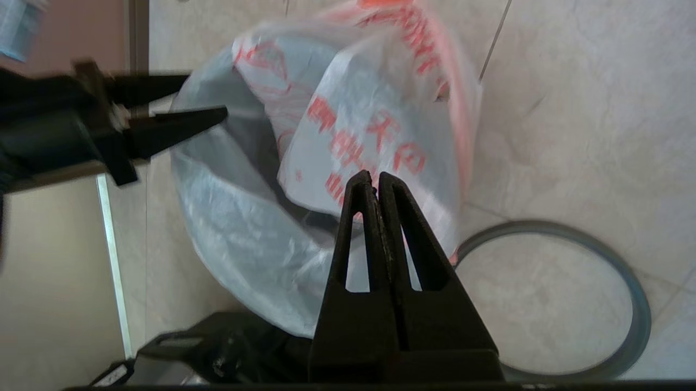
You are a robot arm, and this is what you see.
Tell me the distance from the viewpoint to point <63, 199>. Around 82.1 centimeters.
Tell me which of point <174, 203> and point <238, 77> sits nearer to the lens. Pretty sure it's point <238, 77>.
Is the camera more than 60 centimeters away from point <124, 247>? yes
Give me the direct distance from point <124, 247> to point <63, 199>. 18.5 centimeters
